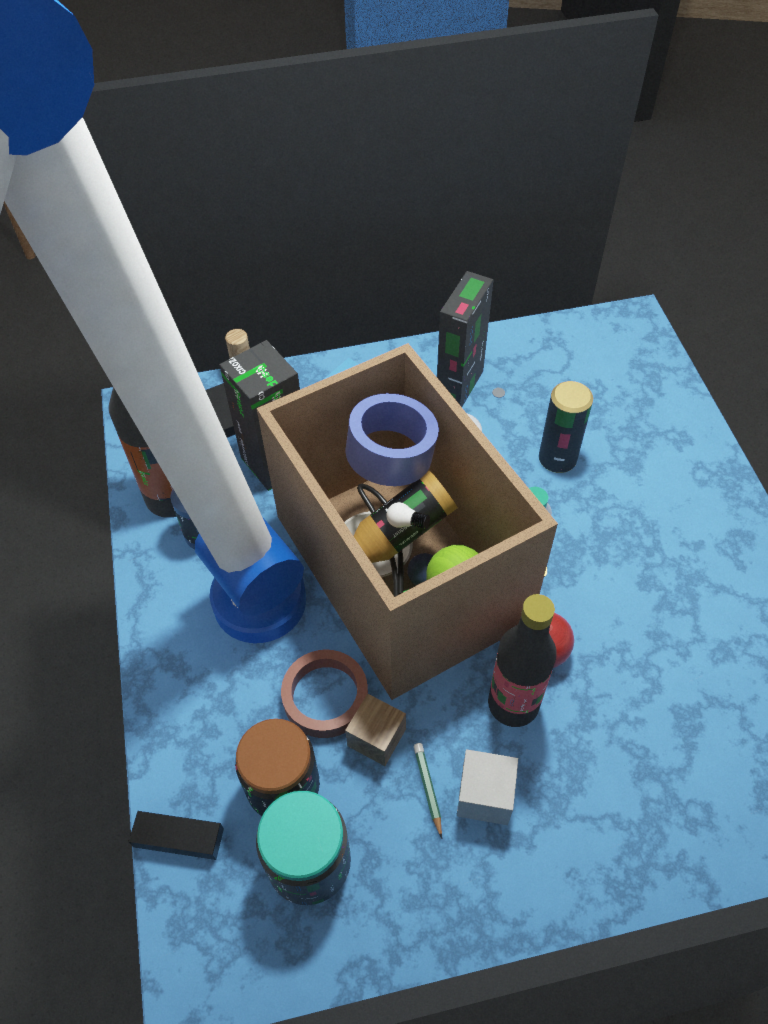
Prompt: In this picture, how far from the camera is the jar located at (275,762)? In m, please.
Response: 0.923 m.

Prompt: Range to the bottle located at (395,538)? In m, please.
Response: 1.052 m.

Prompt: From where this photo was taken, how far away is the block located at (376,729)? In m, please.
Response: 0.997 m.

Prompt: What's the camera depth reading for the surface at (445,894)? In m, please.
Response: 0.947 m.

Prompt: i need the depth for the surface at (597,28)
In m, please.
Response: 1.286 m.

Prompt: Between the surface at (192,347) and the surface at (82,86), which is nearer the lens?
Response: The surface at (82,86).

Prompt: What's the camera depth reading for the surface at (352,481)? In m, please.
Response: 1.225 m.

Prompt: i need the depth for the surface at (731,459)
In m, please.
Response: 1.260 m.

